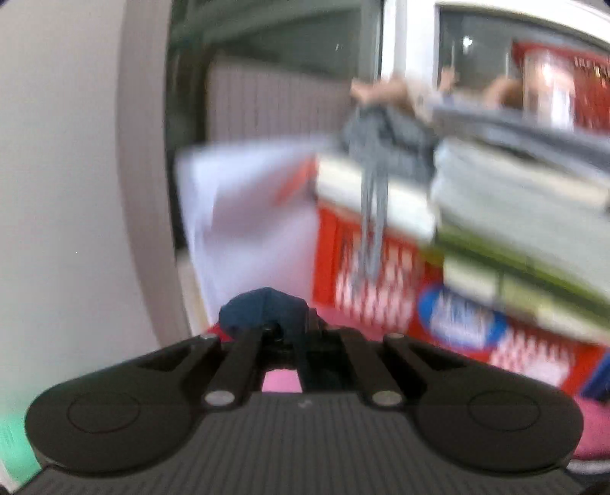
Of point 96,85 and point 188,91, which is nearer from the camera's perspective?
point 96,85

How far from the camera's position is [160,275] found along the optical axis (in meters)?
0.18

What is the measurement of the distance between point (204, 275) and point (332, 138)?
0.606ft

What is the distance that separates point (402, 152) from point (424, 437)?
0.788 ft

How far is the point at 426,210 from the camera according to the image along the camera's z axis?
224 mm

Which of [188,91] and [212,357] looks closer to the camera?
[212,357]

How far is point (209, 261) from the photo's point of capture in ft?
0.70

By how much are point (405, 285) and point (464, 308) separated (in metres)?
0.07

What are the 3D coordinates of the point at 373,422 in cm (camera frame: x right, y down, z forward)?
(1.5, 3.7, 5.1)

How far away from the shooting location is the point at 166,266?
7.05 inches

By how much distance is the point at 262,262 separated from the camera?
0.848ft

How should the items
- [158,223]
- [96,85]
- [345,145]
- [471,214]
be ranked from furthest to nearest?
1. [345,145]
2. [471,214]
3. [158,223]
4. [96,85]

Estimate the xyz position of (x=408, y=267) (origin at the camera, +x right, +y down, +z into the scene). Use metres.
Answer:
(0.109, 0.021, 0.285)

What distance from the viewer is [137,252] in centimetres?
15.8

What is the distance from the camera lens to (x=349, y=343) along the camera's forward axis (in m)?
0.09

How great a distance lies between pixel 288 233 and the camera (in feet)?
0.90
